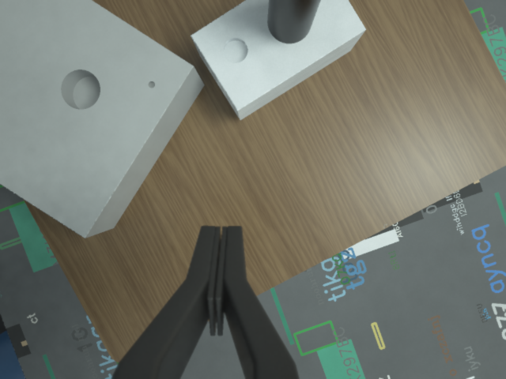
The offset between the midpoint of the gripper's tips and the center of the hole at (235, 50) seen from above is 0.113 m.
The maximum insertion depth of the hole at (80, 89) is 0.016 m.
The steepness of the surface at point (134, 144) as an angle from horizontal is 0 degrees.
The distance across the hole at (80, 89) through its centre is 0.027 m.
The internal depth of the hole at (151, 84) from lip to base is 0.003 m.
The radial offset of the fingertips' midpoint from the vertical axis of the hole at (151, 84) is 0.105 m.
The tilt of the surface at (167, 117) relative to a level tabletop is 90 degrees.
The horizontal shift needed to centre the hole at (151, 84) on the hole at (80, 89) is 0.048 m.
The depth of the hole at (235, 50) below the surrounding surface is 0.005 m.
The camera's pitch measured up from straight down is 2 degrees.
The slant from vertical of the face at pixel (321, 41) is 90 degrees.
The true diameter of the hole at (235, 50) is 0.017 m.
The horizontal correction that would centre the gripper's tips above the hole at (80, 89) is 0.134 m.
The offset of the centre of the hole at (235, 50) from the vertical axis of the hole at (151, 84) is 0.061 m.
